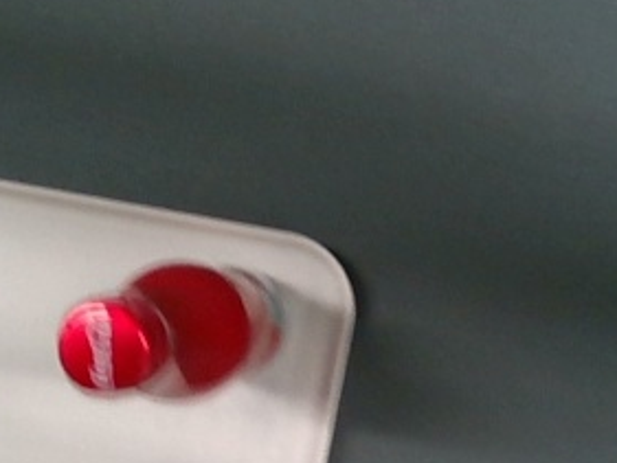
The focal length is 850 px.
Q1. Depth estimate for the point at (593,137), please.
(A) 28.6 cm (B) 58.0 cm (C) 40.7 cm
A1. C

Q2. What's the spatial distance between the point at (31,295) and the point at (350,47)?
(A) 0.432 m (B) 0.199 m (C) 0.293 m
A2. B

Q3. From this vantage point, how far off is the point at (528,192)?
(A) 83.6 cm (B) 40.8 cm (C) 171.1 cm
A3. B

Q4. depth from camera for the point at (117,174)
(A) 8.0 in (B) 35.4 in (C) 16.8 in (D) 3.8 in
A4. C

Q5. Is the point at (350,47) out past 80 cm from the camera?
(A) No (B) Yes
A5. A

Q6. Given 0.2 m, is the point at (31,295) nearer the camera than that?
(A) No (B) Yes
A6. A

